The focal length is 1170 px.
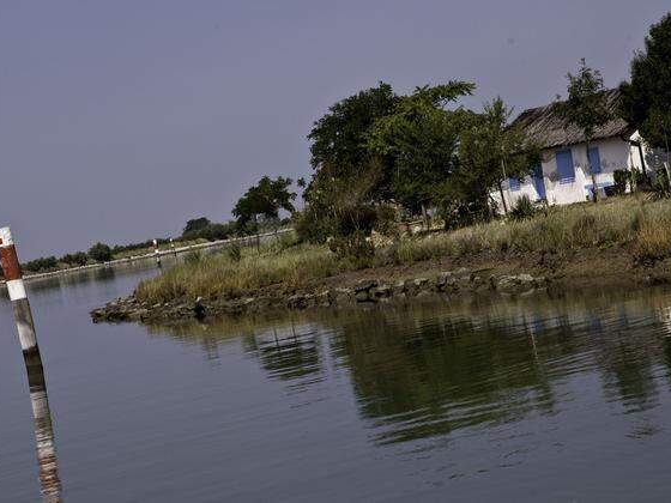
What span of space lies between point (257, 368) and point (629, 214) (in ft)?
42.5

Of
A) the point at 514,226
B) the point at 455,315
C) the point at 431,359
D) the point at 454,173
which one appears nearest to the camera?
the point at 431,359

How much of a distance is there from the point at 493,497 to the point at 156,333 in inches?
970

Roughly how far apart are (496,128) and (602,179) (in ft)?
32.5

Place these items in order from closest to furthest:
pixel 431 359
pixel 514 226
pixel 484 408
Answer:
pixel 484 408 → pixel 431 359 → pixel 514 226

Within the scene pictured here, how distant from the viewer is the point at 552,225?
31.8 metres

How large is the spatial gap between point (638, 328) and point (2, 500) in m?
10.3

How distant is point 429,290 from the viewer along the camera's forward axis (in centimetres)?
3252

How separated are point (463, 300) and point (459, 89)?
2558cm

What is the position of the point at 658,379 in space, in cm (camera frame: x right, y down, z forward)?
(380, 150, 1382)

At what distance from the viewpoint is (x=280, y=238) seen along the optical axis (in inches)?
2229

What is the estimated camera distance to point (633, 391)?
13303 millimetres

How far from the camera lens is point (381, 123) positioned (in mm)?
52951

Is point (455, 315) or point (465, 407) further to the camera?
point (455, 315)

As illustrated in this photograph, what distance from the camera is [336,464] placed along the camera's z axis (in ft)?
39.8

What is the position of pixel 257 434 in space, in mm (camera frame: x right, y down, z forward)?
(-982, 2285, 14602)

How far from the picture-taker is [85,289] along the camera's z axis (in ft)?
235

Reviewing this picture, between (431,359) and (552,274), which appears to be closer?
(431,359)

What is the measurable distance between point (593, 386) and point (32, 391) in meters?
12.0

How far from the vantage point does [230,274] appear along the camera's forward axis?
40.3 meters

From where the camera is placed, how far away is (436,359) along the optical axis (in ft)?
61.9

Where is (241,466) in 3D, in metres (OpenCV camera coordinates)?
(-1.03, 2.35, 12.75)
